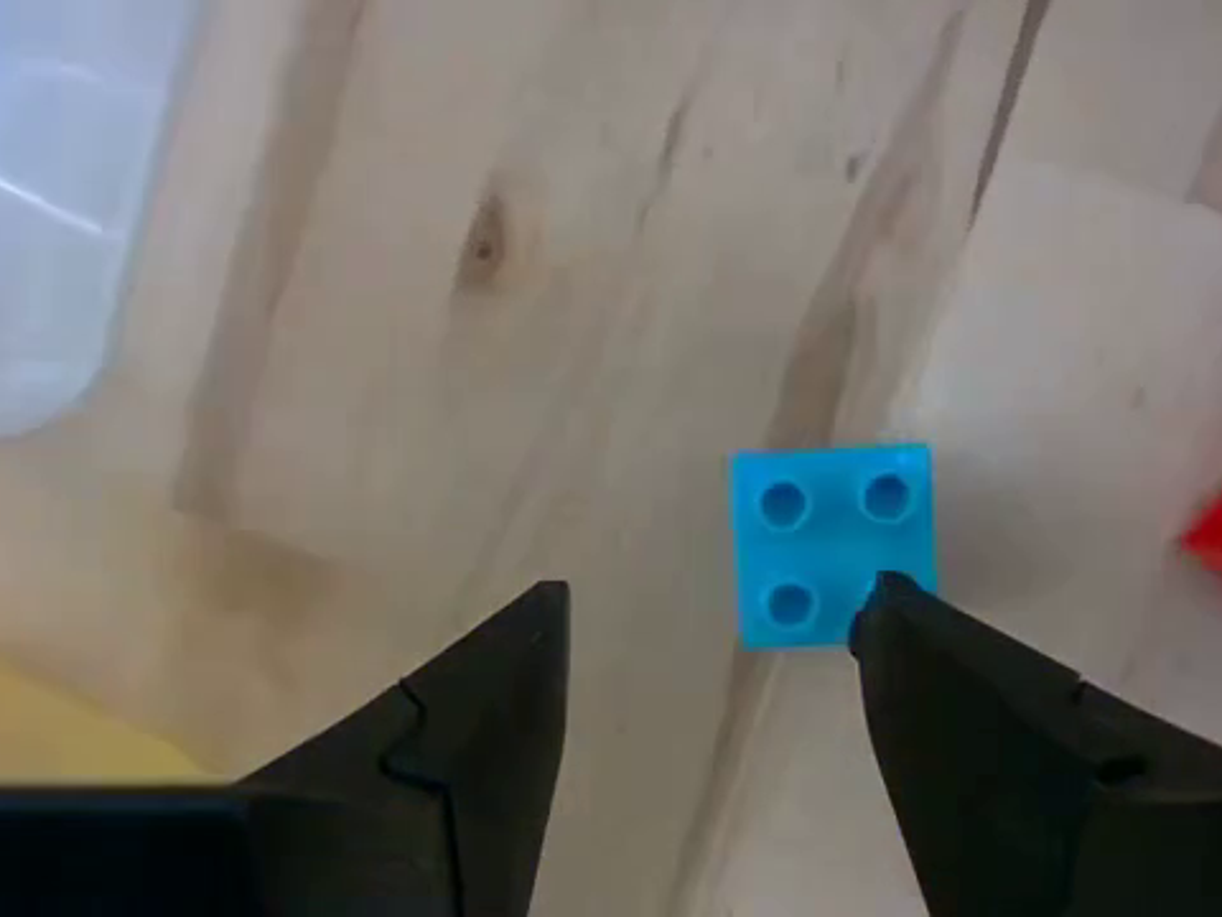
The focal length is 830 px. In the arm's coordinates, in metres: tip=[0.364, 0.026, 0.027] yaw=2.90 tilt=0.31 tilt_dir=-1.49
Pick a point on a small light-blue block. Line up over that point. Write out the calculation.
Small light-blue block: at (831, 505)
Going straight down, the gripper lands at: (717, 554)
Offset right in the image ≈ 0.018 m
Offset up in the image ≈ 0.012 m
Image right, in the arm's axes = (cos(yaw), sin(yaw)) = (cos(2.90), sin(2.90)) = (-0.971, 0.239)
Image up, in the arm's axes = (-sin(yaw), cos(yaw)) = (-0.239, -0.971)
Move = offset right * image right + offset up * image up = 0.018 * (-0.971, 0.239) + 0.012 * (-0.239, -0.971) = (-0.020, -0.007) m
New position = tip + move = (0.364, 0.026) + (-0.020, -0.007) = (0.344, 0.019) m
Distance to move = sqrt((-0.020)^2 + (-0.007)^2) = 0.021 m
Lined up to begin with (within 0.02 m)? 0.021 >= 0.02, so no
